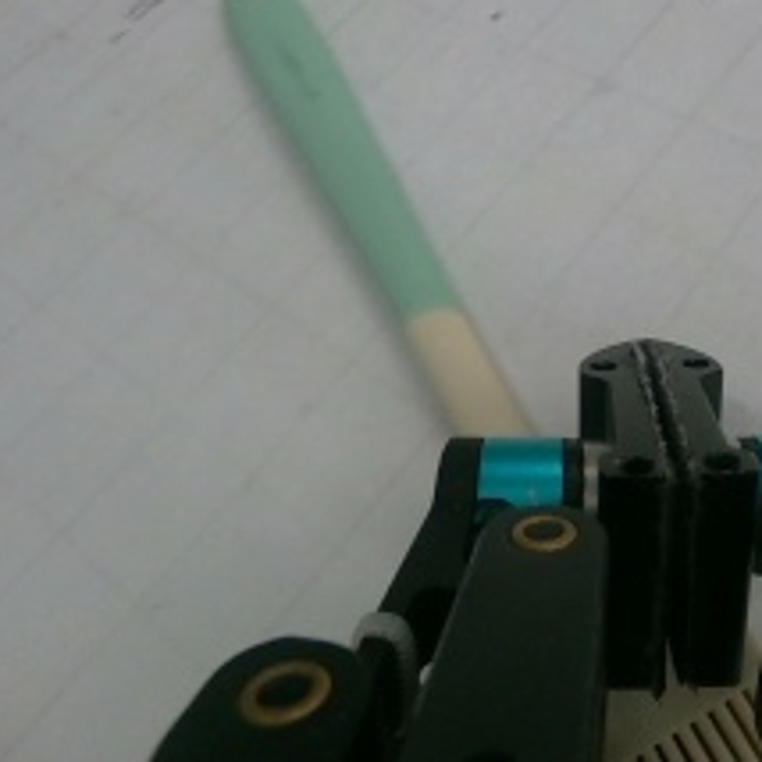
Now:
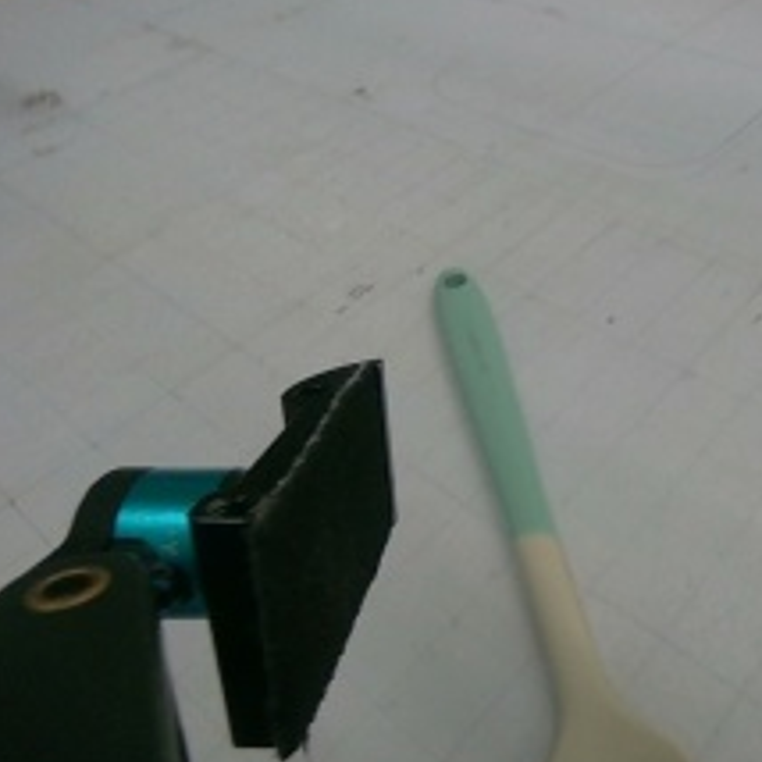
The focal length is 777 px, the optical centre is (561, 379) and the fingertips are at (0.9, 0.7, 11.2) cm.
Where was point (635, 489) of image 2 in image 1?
[518, 266]
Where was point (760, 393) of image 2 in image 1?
[711, 107]
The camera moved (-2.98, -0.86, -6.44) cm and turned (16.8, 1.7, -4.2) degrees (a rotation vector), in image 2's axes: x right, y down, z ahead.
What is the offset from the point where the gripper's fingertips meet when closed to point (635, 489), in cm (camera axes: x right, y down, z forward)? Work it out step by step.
Same point in image 1: (518, 266)
Lens distortion: small
Corrected for the turn = (518, 266) rotated by (-16.8, -1.7, 4.2) degrees = (495, 492)
Parallax in x = 495 - 635 = -140 px
Pixels from centre = 495 - 561 = -66 px
Depth = (focal length * move right - pixels from centre * move ahead) / parallax = (777 * (-2.98) - (-66) * (-6.44)) / (-140) = (-2315.46 - 425.04) / (-140) = -2740.5 / (-140) = 19.6 cm
Right of the camera = (x - centre x) * depth / focal length = (635 - 561) * 19.6 / 777 = 1.9 cm
Down from the camera = (y - centre y) * depth / focal length = (489 - 379) * 19.6 / 777 = 2.8 cm
From the fingertips = (right, down, depth) - fingertips = (1.9, 2.8, 19.6) - (0.9, 0.7, 11.2) = (1.0, 2.1, 8.4) cm
If I closed now, would that point be between the fingertips? no
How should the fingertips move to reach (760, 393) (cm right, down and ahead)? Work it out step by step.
Same point in image 1: (711, 107)
Lens distortion: small
Corrected for the turn = (711, 107) rotated by (-16.8, -1.7, 4.2) degrees = (690, 356)
Parallax in x = 690 - 760 = -70 px
Pixels from centre = 690 - 561 = 129 px
Depth = (focal length * move right - pixels from centre * move ahead) / parallax = (777 * (-2.98) - 129 * (-6.44)) / (-70) = (-2315.46 - (-830.76)) / (-70) = -1484.7 / (-70) = 21.2 cm
Right of the camera = (x - centre x) * depth / focal length = (760 - 561) * 21.2 / 777 = 5.4 cm
Down from the camera = (y - centre y) * depth / focal length = (393 - 379) * 21.2 / 777 = 0.4 cm
From the fingertips = (right, down, depth) - fingertips = (5.4, 0.4, 21.2) - (0.9, 0.7, 11.2) = (4.5, -0.3, 10.0) cm
If I closed now, would that point be between the fingertips? no
